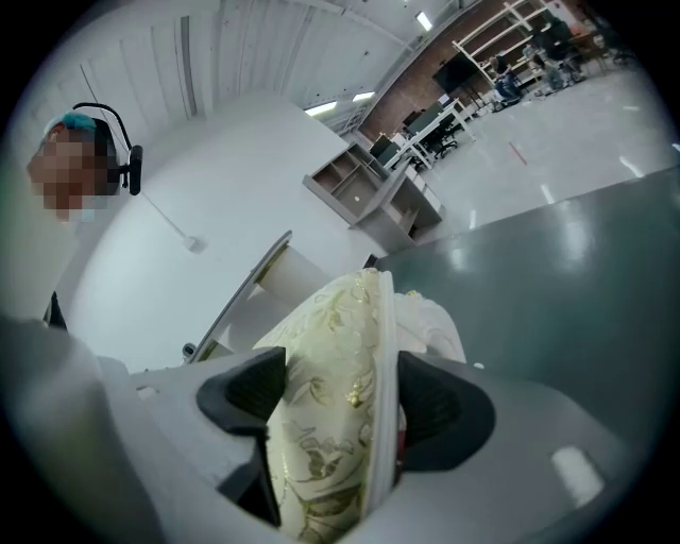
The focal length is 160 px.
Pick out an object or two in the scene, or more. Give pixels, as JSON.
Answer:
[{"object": "cushion", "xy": [335, 373]}]

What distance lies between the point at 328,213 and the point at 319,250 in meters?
0.38

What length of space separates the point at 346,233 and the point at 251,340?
121.2cm

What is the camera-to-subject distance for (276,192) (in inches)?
51.19

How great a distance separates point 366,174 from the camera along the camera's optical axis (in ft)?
5.39

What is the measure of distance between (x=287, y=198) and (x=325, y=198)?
349 millimetres

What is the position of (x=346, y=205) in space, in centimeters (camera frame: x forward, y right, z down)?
(152.9, 5.5, -65.8)

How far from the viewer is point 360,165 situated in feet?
5.16

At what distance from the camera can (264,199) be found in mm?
1255

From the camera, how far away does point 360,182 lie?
5.373 feet

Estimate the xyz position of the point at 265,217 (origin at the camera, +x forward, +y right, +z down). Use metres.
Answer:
(1.249, -0.649, -0.461)

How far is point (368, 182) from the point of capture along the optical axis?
66.07 inches

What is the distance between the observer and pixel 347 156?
152.7cm

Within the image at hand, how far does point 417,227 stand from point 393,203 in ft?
1.25

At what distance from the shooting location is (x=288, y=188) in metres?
1.35
